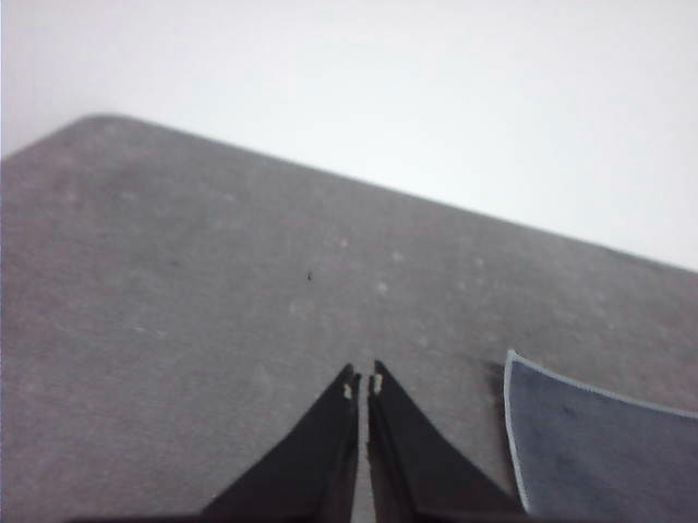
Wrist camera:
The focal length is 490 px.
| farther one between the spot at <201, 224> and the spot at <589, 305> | the spot at <589, 305> |
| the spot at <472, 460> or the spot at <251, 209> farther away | the spot at <251, 209> |
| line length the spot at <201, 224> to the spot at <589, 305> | 47.0 cm |
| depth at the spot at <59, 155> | 56.4 cm |
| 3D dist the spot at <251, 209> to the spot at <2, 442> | 34.9 cm |
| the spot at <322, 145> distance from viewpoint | 71.5 cm |
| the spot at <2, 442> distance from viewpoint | 28.4 cm |
